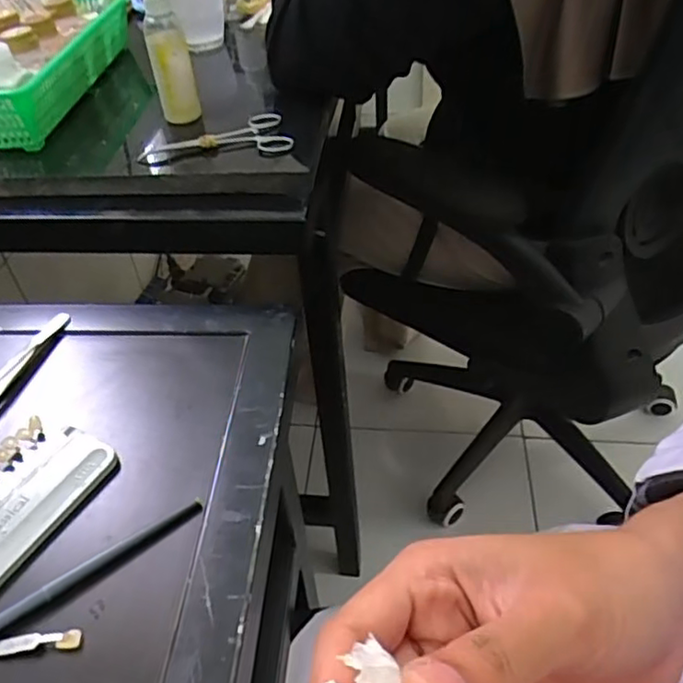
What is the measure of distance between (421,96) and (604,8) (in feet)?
1.725

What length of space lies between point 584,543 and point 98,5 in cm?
72.0

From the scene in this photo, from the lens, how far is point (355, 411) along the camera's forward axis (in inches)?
50.17

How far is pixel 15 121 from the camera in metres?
0.491

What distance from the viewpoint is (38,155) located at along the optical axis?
0.519m

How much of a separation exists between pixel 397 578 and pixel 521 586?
0.036 m

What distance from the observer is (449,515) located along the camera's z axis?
42.47 inches

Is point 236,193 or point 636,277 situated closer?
point 236,193

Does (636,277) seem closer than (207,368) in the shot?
No

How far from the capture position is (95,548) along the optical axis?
1.089 ft

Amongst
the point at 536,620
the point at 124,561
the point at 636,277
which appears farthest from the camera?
the point at 636,277

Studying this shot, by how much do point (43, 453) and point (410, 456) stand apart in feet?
3.091

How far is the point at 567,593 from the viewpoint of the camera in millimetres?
181

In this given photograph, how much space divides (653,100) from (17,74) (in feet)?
1.737

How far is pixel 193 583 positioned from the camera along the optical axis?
308 mm

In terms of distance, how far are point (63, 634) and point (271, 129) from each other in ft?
1.287

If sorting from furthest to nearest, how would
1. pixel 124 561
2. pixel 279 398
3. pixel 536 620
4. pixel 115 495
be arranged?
pixel 279 398, pixel 115 495, pixel 124 561, pixel 536 620

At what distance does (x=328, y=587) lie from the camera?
101.8 cm

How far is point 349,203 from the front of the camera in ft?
2.757

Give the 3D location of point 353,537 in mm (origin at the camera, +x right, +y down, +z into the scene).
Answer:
(17, 300, 972)

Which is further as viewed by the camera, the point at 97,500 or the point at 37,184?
the point at 37,184

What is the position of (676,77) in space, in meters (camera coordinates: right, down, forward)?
(0.269, -0.213, 0.510)

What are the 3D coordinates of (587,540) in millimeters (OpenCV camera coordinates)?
(80, 65, 209)
